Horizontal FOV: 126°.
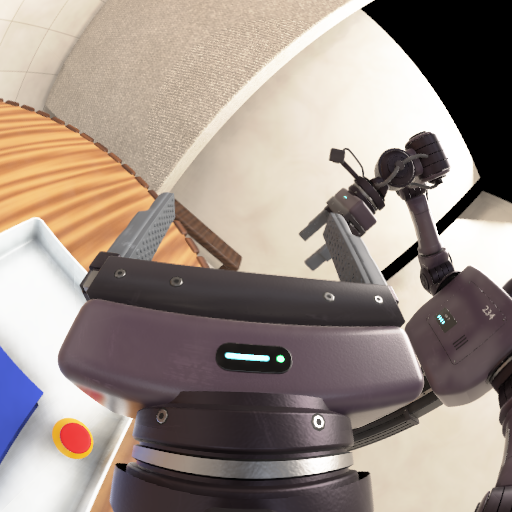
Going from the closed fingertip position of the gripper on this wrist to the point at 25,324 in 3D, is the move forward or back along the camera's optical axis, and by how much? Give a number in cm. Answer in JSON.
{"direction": "forward", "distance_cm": 2.6}

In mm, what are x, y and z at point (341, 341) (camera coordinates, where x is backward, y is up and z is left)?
(-60, -24, -24)

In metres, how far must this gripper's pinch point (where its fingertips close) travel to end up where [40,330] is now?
0.313

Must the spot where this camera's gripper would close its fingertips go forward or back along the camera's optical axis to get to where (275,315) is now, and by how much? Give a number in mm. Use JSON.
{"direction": "back", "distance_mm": 95}

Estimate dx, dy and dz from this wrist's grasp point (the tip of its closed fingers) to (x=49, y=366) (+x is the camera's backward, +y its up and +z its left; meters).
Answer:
(-0.024, -0.168, 0.256)

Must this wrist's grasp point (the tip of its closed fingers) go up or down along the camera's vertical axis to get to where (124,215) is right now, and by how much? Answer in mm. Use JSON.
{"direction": "up", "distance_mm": 65}

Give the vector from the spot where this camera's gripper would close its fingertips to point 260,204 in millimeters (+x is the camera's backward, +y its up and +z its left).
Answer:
(-1536, 352, -36)

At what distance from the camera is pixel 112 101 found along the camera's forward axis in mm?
954

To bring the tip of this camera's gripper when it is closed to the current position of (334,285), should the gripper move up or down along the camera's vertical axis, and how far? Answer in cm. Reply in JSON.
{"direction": "down", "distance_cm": 4.1}

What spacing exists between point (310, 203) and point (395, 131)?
882 mm

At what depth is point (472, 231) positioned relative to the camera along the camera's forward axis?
4.767ft

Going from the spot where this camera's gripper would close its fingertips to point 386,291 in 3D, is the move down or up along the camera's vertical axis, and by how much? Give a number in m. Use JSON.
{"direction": "down", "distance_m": 0.044}

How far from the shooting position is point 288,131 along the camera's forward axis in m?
1.433

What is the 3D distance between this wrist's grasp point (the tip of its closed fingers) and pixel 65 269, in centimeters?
32.1

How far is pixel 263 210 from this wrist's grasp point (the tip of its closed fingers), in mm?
1587

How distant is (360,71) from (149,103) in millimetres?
1405

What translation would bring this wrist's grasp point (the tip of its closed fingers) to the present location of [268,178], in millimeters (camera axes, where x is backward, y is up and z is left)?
(-1441, 526, -93)

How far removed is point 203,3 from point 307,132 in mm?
1090

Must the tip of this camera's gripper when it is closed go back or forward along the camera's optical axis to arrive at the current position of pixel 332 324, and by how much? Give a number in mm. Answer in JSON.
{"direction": "back", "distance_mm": 94}

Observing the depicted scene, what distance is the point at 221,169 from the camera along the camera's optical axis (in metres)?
1.598
